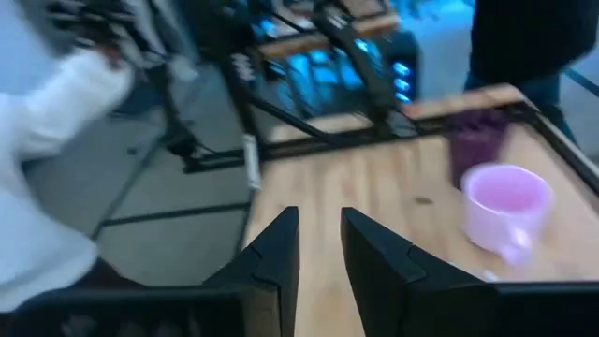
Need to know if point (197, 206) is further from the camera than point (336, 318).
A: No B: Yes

B: Yes

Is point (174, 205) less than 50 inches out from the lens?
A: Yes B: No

B: No

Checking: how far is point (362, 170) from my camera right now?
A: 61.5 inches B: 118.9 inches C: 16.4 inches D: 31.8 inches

D: 31.8 inches

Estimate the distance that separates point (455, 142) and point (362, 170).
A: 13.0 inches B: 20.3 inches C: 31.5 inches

A: 13.0 inches

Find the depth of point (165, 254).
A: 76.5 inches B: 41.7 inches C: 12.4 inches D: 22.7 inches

A: 76.5 inches

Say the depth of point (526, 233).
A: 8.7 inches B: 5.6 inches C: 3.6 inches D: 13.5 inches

D: 13.5 inches

